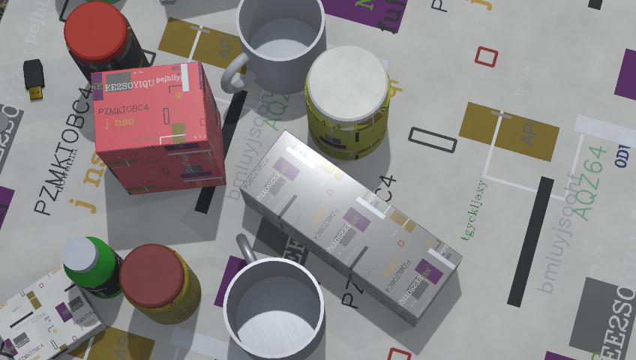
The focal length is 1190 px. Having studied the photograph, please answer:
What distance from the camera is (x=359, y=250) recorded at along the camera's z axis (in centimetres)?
107.7

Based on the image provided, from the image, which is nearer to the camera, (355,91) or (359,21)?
(355,91)

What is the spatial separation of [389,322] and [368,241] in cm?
9.7

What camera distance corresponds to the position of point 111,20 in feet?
3.48

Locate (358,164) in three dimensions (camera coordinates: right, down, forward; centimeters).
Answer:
(4.0, -1.5, 116.8)

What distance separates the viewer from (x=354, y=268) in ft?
3.52

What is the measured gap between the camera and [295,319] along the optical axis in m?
1.13

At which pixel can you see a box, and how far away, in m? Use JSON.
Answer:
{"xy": [158, 127], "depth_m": 1.011}

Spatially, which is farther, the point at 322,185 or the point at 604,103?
the point at 604,103

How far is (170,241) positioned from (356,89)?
0.25m

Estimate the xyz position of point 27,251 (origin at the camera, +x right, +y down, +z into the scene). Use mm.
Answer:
(-283, 70, 1155)

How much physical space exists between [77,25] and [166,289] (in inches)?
9.85

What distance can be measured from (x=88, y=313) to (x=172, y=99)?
0.23m

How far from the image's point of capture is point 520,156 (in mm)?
1166

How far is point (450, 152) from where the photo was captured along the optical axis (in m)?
1.17

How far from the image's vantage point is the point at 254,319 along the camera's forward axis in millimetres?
1130

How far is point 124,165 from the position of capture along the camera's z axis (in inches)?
41.59

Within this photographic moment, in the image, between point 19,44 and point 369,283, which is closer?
point 369,283
